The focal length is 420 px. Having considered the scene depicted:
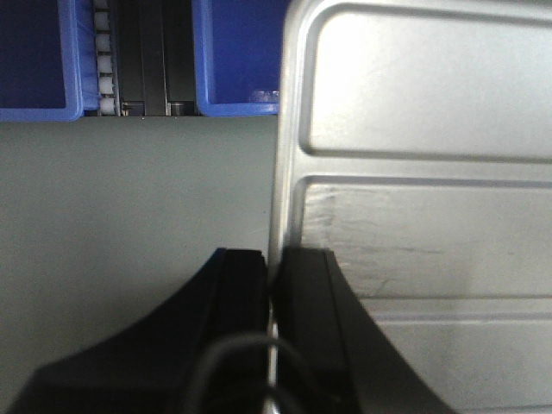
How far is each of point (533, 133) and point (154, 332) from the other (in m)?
0.12

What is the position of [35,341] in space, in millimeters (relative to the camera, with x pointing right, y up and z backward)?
(-494, -325, -921)

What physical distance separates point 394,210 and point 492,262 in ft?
0.13

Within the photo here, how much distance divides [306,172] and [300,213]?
0.039 ft

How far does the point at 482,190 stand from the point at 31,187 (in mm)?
955

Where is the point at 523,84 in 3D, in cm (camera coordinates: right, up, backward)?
(7.2, 2.9, -12.2)

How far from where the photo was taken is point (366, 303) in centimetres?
13.5

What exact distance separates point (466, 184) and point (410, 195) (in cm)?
1.7

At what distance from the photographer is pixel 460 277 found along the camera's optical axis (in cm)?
13.6

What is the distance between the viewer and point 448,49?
0.378 ft

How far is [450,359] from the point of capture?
0.478ft

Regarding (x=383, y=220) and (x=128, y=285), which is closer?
(x=383, y=220)

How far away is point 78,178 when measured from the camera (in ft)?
2.98

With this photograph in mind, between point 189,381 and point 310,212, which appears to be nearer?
point 189,381

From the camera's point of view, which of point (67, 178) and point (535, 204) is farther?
point (67, 178)

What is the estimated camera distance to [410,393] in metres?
0.06

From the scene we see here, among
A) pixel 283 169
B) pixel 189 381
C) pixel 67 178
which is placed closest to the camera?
pixel 189 381

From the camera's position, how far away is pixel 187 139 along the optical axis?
913 mm

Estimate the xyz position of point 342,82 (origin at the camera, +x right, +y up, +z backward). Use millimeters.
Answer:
(20, 28, -113)

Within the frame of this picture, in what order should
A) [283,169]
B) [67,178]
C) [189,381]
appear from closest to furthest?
[189,381] → [283,169] → [67,178]

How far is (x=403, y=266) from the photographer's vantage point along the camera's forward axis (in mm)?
131

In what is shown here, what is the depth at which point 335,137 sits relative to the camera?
4.56 inches

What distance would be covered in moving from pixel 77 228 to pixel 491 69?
0.93m
